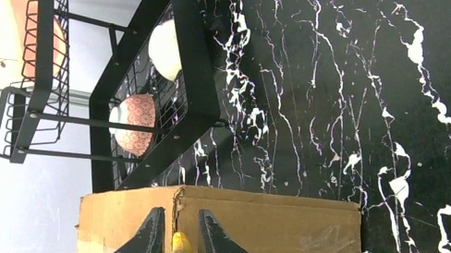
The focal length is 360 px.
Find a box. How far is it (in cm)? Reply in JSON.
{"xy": [305, 238], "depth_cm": 27.0}
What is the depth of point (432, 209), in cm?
25.8
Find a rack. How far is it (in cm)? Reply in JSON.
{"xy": [33, 106], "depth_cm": 39.9}
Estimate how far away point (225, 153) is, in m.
0.490
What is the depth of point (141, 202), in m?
0.279
